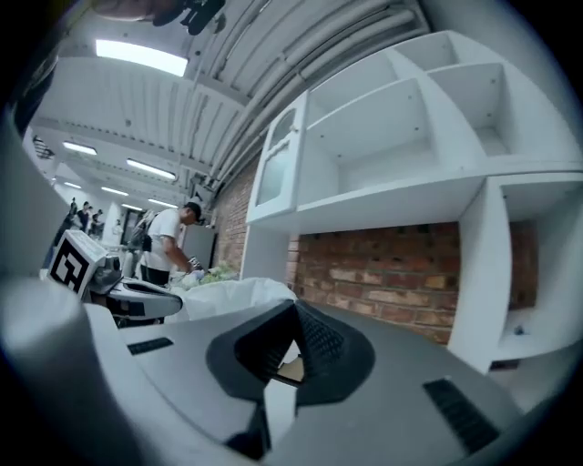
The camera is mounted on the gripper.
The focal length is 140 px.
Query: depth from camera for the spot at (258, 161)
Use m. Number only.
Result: 1.609
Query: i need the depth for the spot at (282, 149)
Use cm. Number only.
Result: 49.4
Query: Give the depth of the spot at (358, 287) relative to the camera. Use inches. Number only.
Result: 18.6
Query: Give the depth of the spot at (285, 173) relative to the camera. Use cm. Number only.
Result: 41.4
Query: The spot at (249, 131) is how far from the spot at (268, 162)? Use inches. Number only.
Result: 48.5
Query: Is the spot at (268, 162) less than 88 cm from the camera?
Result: Yes
